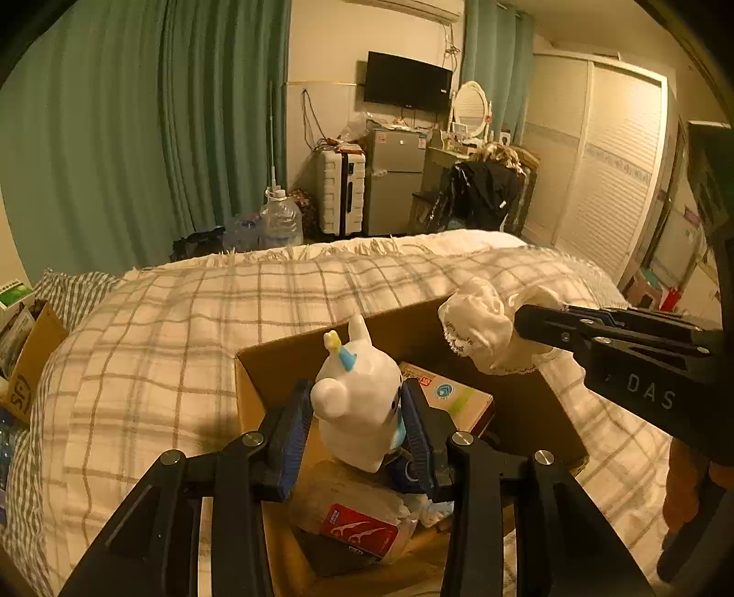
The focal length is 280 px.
<question>Which has more distance from the camera: pixel (503, 325) or pixel (309, 238)?</question>
<answer>pixel (309, 238)</answer>
<question>How far is pixel (202, 434) from pixel (209, 466) in centimetres? Round it.</question>
<answer>19 centimetres</answer>
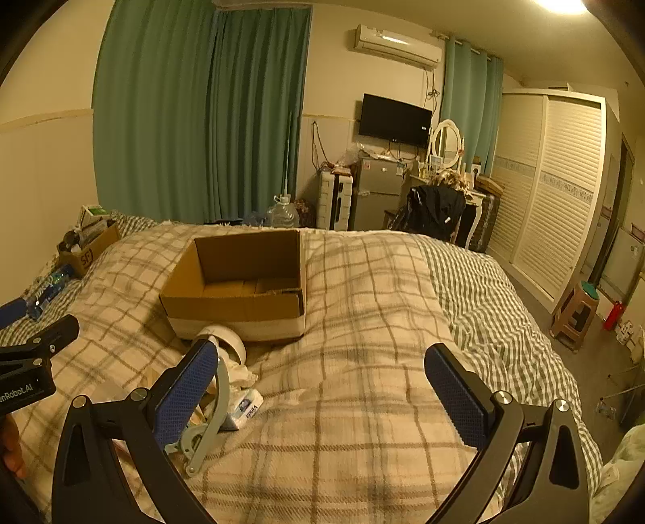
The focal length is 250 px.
<question>Which has more distance from the camera: pixel (380, 136) or pixel (160, 282)?</question>
<answer>pixel (380, 136)</answer>
<question>How far is pixel (139, 238) from pixel (380, 136) in centimetres? Round it.</question>
<answer>229 centimetres</answer>
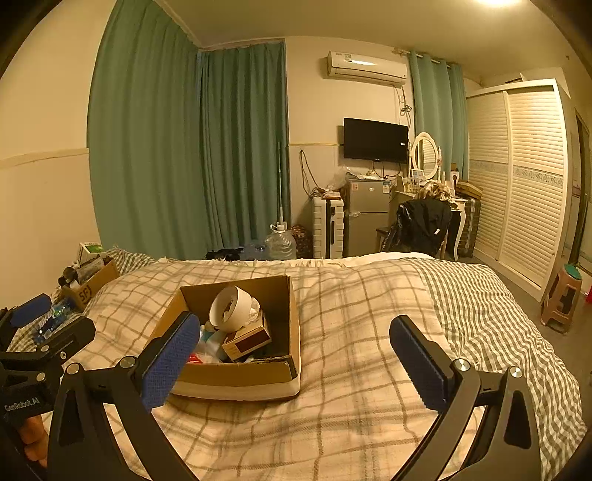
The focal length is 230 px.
<question>Which has more distance from the camera: pixel (164, 208) or pixel (246, 293)?</question>
<answer>pixel (164, 208)</answer>
<question>How far is pixel (170, 248) from pixel (265, 283) in centimetres? Round it.</question>
<answer>148 centimetres</answer>
